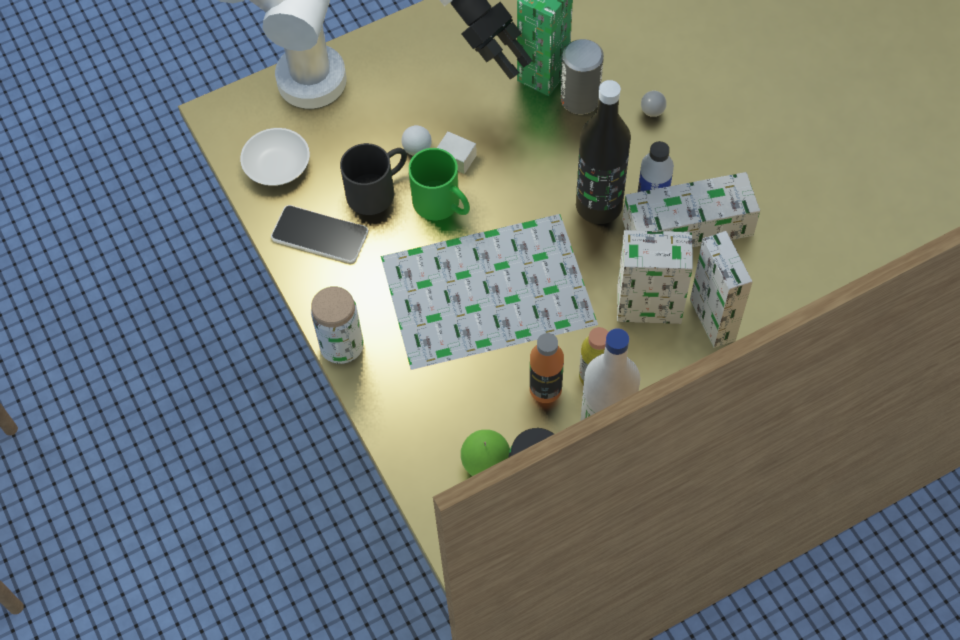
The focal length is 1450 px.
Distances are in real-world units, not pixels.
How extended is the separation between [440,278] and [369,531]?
0.75m

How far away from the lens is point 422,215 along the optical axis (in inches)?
91.47

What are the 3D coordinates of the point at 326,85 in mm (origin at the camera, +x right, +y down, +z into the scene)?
(-256, -391, 2416)

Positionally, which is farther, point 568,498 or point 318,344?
point 318,344

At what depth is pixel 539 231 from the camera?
2.31 m

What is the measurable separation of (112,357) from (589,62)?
1278 millimetres

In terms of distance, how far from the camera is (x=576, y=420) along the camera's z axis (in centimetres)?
215.2

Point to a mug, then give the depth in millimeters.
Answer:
[369, 177], 2363 millimeters

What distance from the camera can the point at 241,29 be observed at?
344.0 cm

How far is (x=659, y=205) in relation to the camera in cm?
224.2

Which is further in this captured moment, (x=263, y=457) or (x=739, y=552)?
(x=263, y=457)

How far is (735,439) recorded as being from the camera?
6.461 ft

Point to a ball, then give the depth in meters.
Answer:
(653, 103), 2.379 meters

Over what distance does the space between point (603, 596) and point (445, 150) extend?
74.7cm

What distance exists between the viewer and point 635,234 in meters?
2.11

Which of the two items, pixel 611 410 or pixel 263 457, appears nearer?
pixel 611 410

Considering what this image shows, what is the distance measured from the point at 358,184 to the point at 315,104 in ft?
0.79

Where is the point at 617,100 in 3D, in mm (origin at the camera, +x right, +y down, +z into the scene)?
(197, -315, 2077)

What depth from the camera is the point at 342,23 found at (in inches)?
135.51
